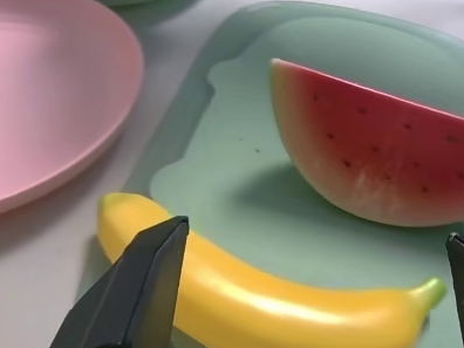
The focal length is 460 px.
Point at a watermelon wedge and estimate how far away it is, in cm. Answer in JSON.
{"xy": [395, 162], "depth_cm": 21.2}
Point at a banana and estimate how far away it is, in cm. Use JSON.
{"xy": [284, 327], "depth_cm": 16.7}
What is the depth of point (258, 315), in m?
0.168
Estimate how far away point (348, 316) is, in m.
0.175
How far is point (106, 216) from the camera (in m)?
0.194
